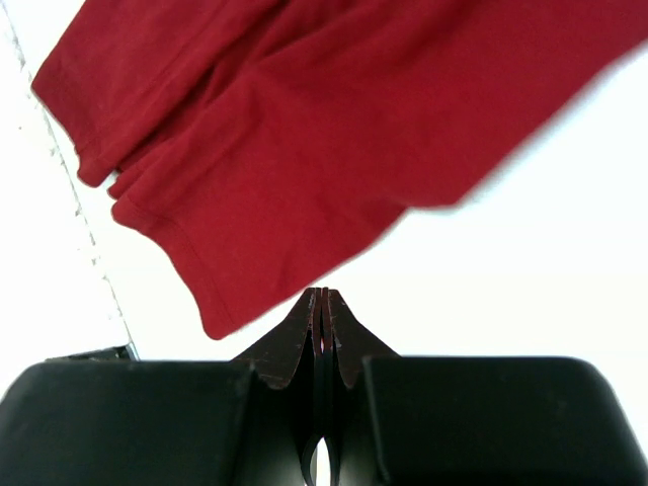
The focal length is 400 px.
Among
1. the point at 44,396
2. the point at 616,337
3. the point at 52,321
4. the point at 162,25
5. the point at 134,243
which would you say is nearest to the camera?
the point at 44,396

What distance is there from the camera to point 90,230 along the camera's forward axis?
0.321 meters

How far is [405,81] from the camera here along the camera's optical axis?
7.97 inches

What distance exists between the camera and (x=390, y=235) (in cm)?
22.9

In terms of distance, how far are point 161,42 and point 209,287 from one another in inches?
6.38

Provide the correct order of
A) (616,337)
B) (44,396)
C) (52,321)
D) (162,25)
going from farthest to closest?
(52,321)
(162,25)
(616,337)
(44,396)

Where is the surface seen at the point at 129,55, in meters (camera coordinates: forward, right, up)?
(0.261, -0.126, 0.123)

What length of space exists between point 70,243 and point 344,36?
0.909 ft

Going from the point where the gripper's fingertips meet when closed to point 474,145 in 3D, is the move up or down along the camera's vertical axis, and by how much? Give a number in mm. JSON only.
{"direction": "up", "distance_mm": 68}

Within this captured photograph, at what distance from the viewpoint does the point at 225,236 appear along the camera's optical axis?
0.871 feet

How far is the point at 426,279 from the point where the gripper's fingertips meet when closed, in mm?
99

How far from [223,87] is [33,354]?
1.096 feet

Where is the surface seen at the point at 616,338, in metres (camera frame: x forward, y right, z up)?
(0.198, 0.148, -0.049)

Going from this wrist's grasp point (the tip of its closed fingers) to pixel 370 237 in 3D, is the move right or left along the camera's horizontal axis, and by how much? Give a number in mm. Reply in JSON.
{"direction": "right", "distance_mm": 29}

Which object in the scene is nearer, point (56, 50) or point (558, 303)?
point (558, 303)

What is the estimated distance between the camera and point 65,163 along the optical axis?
1.031 feet

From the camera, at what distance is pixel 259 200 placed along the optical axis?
25.0 cm

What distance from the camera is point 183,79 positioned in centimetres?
24.2

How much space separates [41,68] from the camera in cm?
28.4

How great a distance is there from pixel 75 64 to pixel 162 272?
15.9 cm

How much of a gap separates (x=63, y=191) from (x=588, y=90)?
361 millimetres

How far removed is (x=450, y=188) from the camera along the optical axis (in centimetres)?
20.3

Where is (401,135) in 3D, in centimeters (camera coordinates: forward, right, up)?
(20.8, 4.2, 5.5)

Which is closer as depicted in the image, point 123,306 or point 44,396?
point 44,396

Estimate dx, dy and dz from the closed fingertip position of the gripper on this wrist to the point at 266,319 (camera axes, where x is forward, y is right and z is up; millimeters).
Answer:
(125, -37, -33)

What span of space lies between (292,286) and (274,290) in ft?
0.043

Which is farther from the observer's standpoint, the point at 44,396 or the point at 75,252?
the point at 75,252
